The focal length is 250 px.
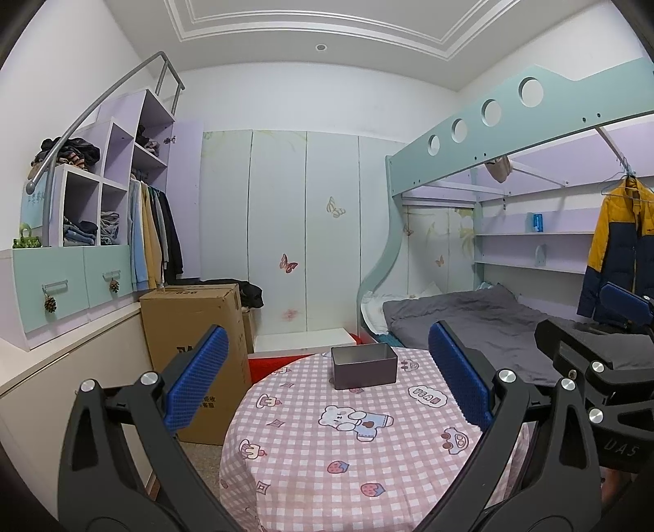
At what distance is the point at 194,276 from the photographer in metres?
1.494

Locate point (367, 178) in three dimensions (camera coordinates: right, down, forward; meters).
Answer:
(0.286, -0.544, 1.799)

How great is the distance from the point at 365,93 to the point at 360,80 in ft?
0.479

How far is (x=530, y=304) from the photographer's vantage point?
141.9 centimetres

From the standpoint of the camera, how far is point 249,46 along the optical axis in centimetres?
139.1

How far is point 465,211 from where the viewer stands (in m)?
1.982

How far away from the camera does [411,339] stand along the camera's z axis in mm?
1223

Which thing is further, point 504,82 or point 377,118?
point 377,118

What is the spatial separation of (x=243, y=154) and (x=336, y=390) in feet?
5.294

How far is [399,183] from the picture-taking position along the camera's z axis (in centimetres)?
165.4

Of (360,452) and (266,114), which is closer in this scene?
(360,452)

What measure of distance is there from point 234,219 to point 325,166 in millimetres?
731

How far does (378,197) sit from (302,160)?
0.614m

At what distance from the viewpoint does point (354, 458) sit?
28.2 centimetres

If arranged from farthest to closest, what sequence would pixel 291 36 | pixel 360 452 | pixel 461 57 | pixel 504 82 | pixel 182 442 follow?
pixel 461 57
pixel 291 36
pixel 182 442
pixel 504 82
pixel 360 452

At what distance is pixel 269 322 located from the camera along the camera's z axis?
5.515 feet

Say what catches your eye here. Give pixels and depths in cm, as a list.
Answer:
- cardboard box (196, 327): 91.6 cm
- pink checked cloth (311, 442): 32.3 cm
- wardrobe wall (286, 229): 169.2 cm
- grey open rectangular box (364, 365): 49.3 cm

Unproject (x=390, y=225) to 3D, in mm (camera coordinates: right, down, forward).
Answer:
(452, -198, 1825)
